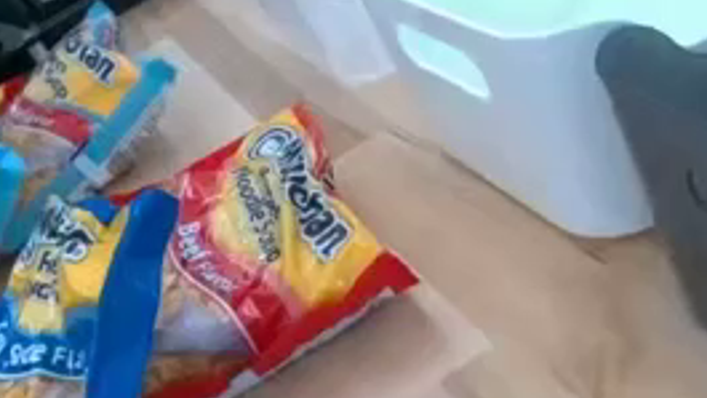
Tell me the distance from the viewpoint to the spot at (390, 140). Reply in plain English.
Measured from the camera, the spot at (390, 140) is 36.8 centimetres away.
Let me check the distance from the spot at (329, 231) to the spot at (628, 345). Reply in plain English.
A string stretched from the spot at (329, 231) to the spot at (628, 345) would measure 10.0 centimetres.
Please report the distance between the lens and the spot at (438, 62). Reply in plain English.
Relative to the camera, the spot at (438, 62) sits at a depth of 29.5 centimetres.
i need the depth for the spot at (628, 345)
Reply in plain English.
The distance from the camera to the spot at (628, 345) is 23.9 centimetres.
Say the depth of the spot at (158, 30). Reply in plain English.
The spot at (158, 30) sits 58.2 centimetres from the camera.
